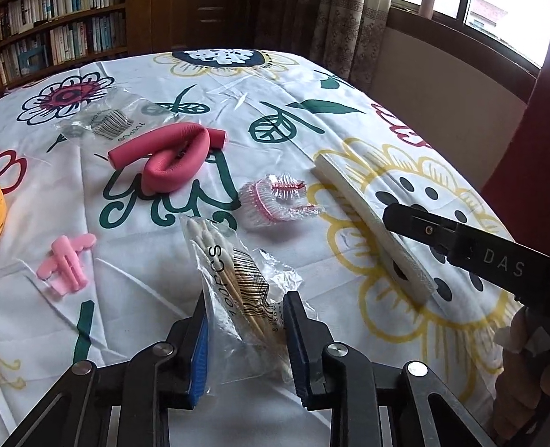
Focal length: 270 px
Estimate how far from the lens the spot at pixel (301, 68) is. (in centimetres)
Approx. 41.2 centimetres.
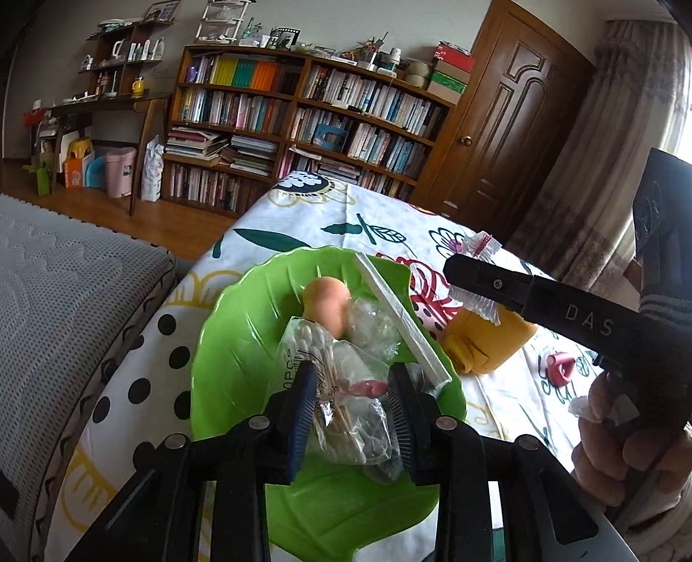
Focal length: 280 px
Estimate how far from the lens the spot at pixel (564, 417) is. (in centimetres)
Approx. 23.4 centimetres.
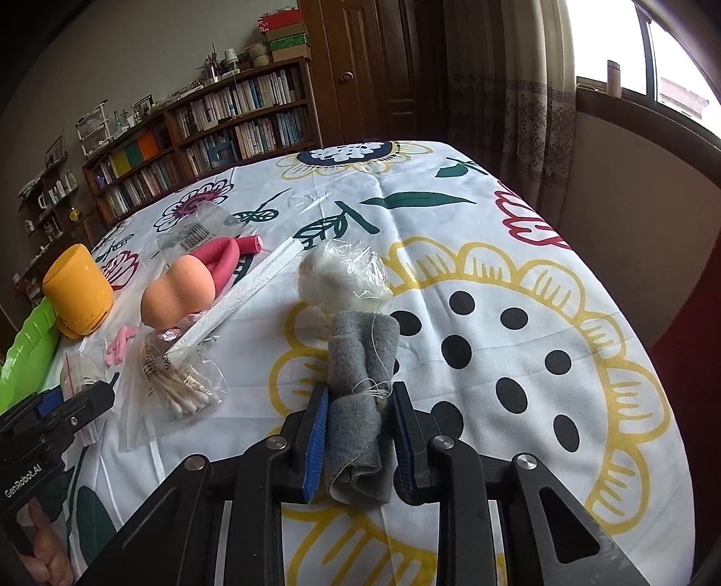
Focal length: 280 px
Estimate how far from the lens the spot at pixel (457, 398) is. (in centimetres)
Approx. 12.4 centimetres.
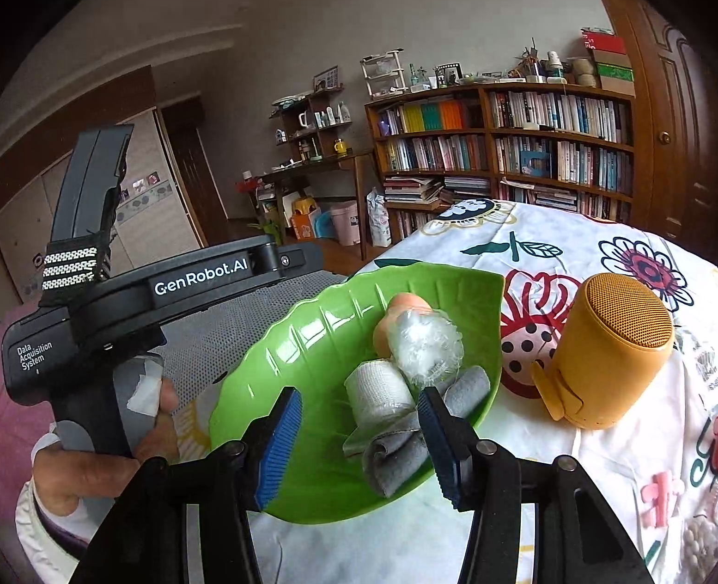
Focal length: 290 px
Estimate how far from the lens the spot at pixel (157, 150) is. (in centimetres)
Approx. 220.4 centimetres.
